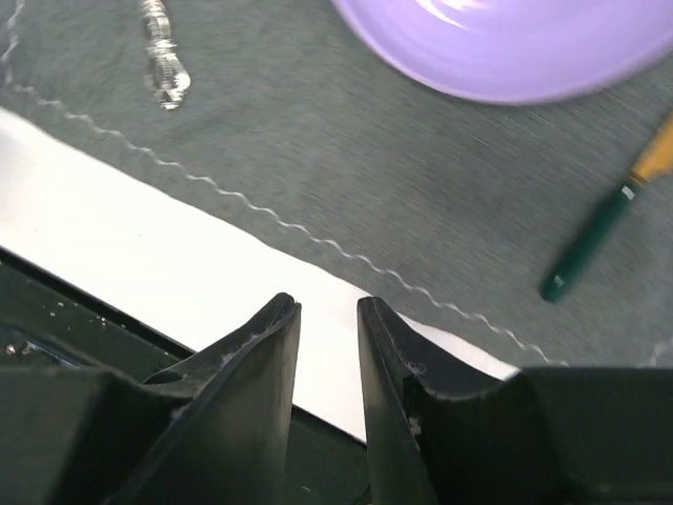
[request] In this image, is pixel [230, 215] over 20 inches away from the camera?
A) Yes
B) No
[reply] B)
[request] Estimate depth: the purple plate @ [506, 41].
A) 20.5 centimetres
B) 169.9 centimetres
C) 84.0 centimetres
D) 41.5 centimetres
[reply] A)
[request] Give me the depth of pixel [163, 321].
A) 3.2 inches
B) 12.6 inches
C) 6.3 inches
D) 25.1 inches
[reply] B)
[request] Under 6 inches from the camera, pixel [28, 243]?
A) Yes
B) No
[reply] B)
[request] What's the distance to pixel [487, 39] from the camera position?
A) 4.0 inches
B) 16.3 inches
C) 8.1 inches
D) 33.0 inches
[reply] C)
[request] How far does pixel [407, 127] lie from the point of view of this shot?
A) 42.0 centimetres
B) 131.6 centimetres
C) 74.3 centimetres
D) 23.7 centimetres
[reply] D)
